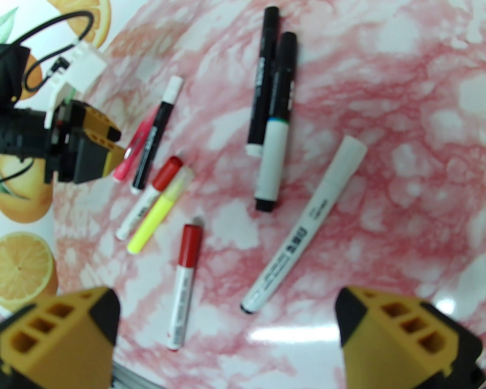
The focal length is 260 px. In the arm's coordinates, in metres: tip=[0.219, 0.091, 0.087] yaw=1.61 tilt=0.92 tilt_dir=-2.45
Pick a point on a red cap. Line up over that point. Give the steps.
Red cap: at (193, 233)
Spot straight below the gripper: (312, 275)
Error right in the picture: about -0.102 m
Error up in the picture: about 0.032 m
Picture right, in the arm's axes = (cos(yaw), sin(yaw)) = (cos(1.61), sin(1.61)) = (-0.039, 0.999)
Picture up, in the arm's axes = (-sin(yaw), cos(yaw)) = (-0.999, -0.039)
Move = error right * picture right + error up * picture up = -0.102 * (-0.039, 0.999) + 0.032 * (-0.999, -0.039) = (-0.028, -0.103) m
New position = tip + move = (0.219, 0.091) + (-0.028, -0.103) = (0.191, -0.012) m
Length of the move = sqrt((-0.028)^2 + (-0.103)^2) = 0.107 m
Lined up before moving (within 0.02 m)? 0.107 >= 0.02, so no
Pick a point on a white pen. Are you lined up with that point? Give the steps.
White pen: at (351, 152)
Spot straight below the gripper: (312, 275)
Error right in the picture: about 0.035 m
Error up in the picture: about 0.076 m
Picture right, in the arm's axes = (cos(yaw), sin(yaw)) = (cos(1.61), sin(1.61)) = (-0.039, 0.999)
Picture up, in the arm's axes = (-sin(yaw), cos(yaw)) = (-0.999, -0.039)
Move = error right * picture right + error up * picture up = 0.035 * (-0.039, 0.999) + 0.076 * (-0.999, -0.039) = (-0.077, 0.032) m
New position = tip + move = (0.219, 0.091) + (-0.077, 0.032) = (0.142, 0.123) m
Length of the move = sqrt((-0.077)^2 + 0.032^2) = 0.083 m
Lined up (within 0.02 m)? 0.083 >= 0.02, so no
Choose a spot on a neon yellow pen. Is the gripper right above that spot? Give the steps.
Neon yellow pen: at (184, 176)
Spot straight below the gripper: (312, 275)
Error right in the picture: about -0.115 m
Error up in the picture: about 0.085 m
Picture right, in the arm's axes = (cos(yaw), sin(yaw)) = (cos(1.61), sin(1.61)) = (-0.039, 0.999)
Picture up, in the arm's axes = (-sin(yaw), cos(yaw)) = (-0.999, -0.039)
Move = error right * picture right + error up * picture up = -0.115 * (-0.039, 0.999) + 0.085 * (-0.999, -0.039) = (-0.080, -0.118) m
New position = tip + move = (0.219, 0.091) + (-0.080, -0.118) = (0.139, -0.027) m
Length of the move = sqrt((-0.080)^2 + (-0.118)^2) = 0.143 m
Lined up (within 0.02 m)? 0.143 >= 0.02, so no
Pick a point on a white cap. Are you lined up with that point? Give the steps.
White cap: at (176, 81)
Spot straight below the gripper: (312, 275)
Error right in the picture: about -0.130 m
Error up in the picture: about 0.194 m
Picture right, in the arm's axes = (cos(yaw), sin(yaw)) = (cos(1.61), sin(1.61)) = (-0.039, 0.999)
Picture up, in the arm's axes = (-sin(yaw), cos(yaw)) = (-0.999, -0.039)
Move = error right * picture right + error up * picture up = -0.130 * (-0.039, 0.999) + 0.194 * (-0.999, -0.039) = (-0.189, -0.137) m
New position = tip + move = (0.219, 0.091) + (-0.189, -0.137) = (0.030, -0.046) m
Length of the move = sqrt((-0.189)^2 + (-0.137)^2) = 0.233 m
Lined up (within 0.02 m)? 0.233 >= 0.02, so no
